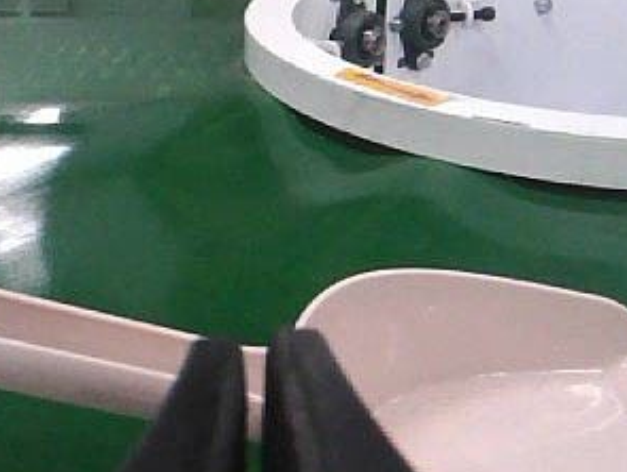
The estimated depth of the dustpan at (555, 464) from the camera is 38.6 centimeters.
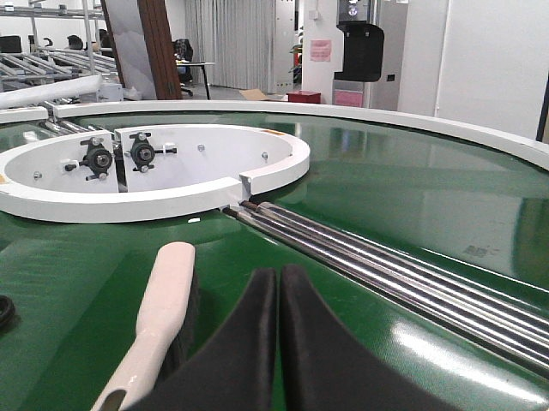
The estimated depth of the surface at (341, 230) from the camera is 61.7 centimeters.
